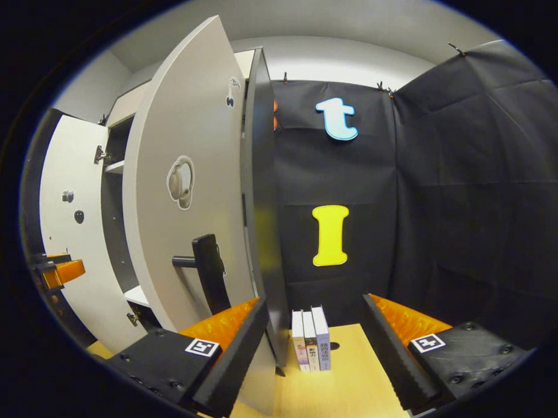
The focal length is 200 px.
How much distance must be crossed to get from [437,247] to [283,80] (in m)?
1.24

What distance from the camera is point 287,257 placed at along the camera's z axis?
0.89m

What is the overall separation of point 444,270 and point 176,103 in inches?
37.48

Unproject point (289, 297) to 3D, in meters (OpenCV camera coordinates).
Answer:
(0.040, 0.513, 0.910)

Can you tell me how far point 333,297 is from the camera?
894 mm

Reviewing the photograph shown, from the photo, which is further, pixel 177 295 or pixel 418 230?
pixel 418 230

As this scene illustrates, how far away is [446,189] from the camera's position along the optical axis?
55.7cm

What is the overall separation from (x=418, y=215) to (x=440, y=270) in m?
0.31

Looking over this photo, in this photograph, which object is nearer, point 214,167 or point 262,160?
point 214,167

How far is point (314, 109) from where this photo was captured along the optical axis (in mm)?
863

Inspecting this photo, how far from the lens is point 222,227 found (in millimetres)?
257

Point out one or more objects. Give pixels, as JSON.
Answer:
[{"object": "pale wooden floor", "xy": [340, 389]}]

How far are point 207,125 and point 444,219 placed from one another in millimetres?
839

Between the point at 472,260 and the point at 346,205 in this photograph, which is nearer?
the point at 472,260

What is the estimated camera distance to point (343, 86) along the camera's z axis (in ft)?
2.88

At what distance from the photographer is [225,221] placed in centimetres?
26.7

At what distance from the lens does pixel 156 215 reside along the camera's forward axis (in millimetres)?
130

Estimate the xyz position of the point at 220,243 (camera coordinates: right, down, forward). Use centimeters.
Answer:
(-7.7, 5.0, 24.4)
